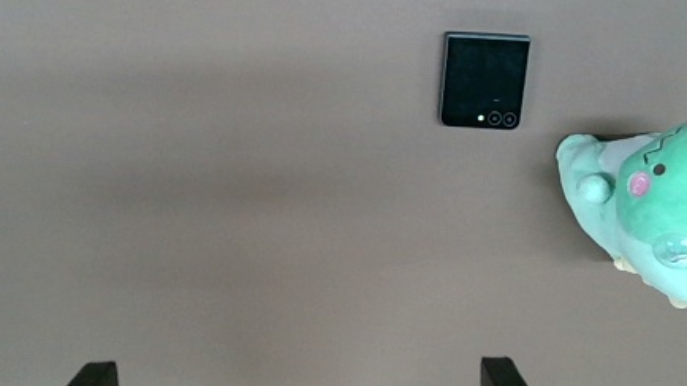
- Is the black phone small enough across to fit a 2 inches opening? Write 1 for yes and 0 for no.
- 0
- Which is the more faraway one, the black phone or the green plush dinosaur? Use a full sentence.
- Of the pair the black phone and the green plush dinosaur, the one farther out is the black phone.
